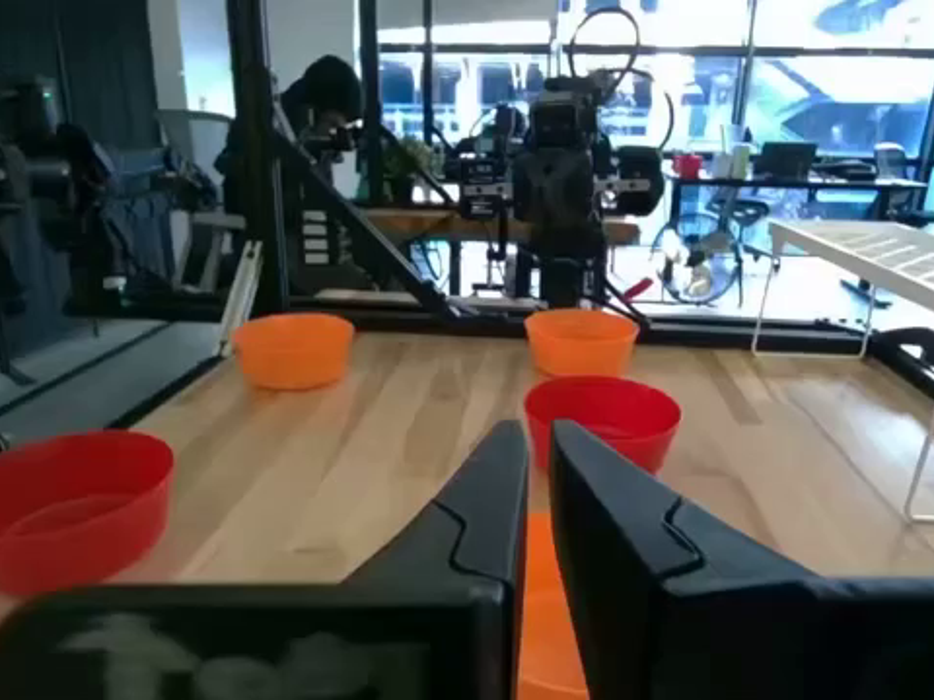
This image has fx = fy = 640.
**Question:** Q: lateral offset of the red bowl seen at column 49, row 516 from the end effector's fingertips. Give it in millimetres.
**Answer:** 290mm to the left

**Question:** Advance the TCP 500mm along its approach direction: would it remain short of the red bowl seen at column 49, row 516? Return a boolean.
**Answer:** False

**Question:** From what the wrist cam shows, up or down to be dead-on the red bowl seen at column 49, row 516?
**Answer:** Down

